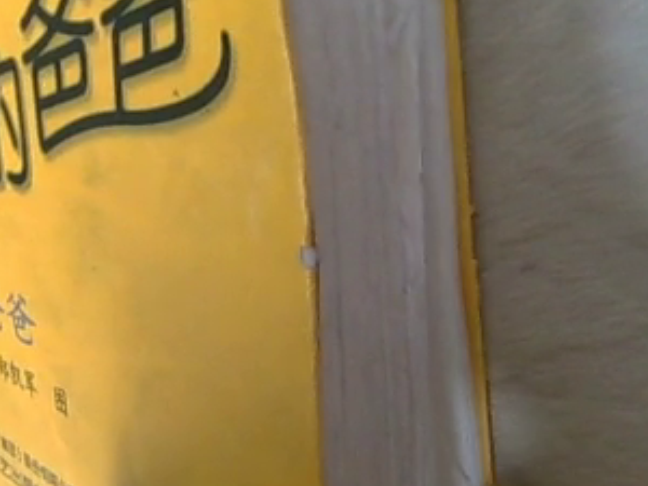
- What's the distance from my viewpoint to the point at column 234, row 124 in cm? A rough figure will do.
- The camera is 7 cm from the point at column 234, row 124.
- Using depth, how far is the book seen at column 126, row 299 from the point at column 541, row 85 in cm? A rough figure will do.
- approx 4 cm
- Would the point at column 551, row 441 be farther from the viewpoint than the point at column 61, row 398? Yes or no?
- No
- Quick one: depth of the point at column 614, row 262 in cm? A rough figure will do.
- About 7 cm from the camera.
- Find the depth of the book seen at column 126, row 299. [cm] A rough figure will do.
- Depth: 9 cm.
